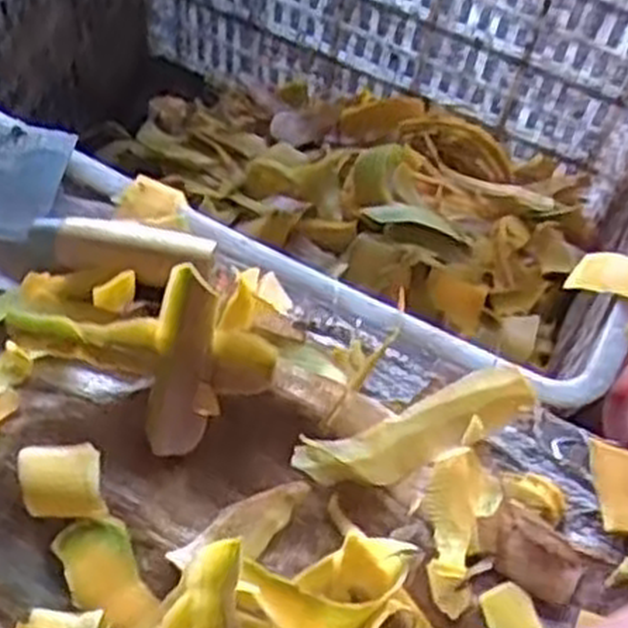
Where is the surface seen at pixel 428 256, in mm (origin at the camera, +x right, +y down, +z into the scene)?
(83, -40, 693)

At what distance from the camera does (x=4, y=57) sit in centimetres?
73.4

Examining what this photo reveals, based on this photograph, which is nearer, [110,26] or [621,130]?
[621,130]

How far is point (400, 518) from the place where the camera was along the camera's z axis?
0.44 metres

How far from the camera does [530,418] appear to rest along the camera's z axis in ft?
1.58

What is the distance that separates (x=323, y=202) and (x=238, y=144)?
0.13m

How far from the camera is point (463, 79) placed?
0.83 meters

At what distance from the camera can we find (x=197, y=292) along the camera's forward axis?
0.46 m

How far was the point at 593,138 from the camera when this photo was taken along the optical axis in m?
0.81

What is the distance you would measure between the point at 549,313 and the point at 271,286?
306mm

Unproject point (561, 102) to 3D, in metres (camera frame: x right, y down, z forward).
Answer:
(0.202, -0.173, 0.799)

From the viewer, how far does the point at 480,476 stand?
45.2 cm

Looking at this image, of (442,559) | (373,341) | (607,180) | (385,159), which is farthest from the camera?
(607,180)

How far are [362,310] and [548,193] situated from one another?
1.204ft

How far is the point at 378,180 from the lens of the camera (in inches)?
28.76

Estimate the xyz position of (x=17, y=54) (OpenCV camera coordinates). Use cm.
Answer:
(-23.4, -20.4, 74.9)

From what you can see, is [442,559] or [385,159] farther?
[385,159]

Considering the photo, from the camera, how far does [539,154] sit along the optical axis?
85.4cm

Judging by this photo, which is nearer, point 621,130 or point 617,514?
point 617,514

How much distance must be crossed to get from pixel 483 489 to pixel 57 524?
0.669ft

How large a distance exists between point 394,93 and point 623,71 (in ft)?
0.69

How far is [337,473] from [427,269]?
0.896 ft

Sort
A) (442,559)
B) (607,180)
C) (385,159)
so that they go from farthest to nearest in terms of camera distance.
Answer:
(607,180)
(385,159)
(442,559)
